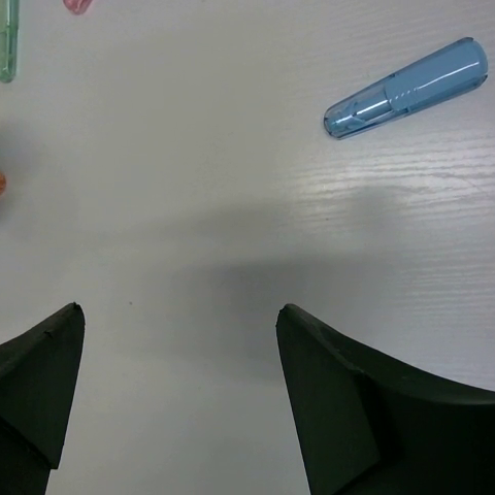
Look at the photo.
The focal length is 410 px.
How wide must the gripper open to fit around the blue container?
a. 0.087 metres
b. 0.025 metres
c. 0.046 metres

b

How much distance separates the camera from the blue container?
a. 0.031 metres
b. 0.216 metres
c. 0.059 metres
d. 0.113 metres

b

